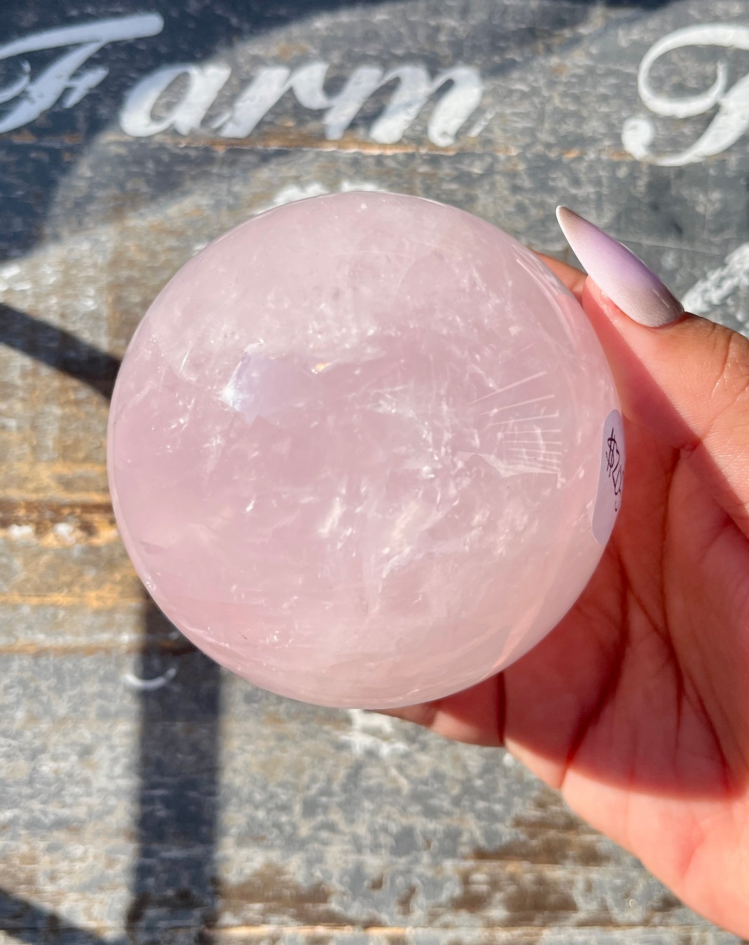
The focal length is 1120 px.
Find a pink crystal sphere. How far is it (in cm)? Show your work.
Location: (362, 450)
Opposite edges: (339, 703), (384, 197)
Apparent span = sqrt((384 - 339)**2 + (703 - 197)**2) = 508 px
Physical span ~ 8.0 cm
Distance from the camera = focal length * physical span / apparent span = 1120 * 8.0 / 508 = 17.6 cm
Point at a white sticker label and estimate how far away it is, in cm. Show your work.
Location: (609, 477)
Opposite edges: (603, 544), (617, 410)
Apparent span = sqrt((617 - 603)**2 + (544 - 410)**2) = 135 px
Physical span ~ 2.3 cm
Distance from the camera = focal length * physical span / apparent span = 1120 * 2.3 / 135 = 19.1 cm
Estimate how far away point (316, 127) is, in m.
0.290
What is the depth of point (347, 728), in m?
0.278
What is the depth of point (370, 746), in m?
0.277
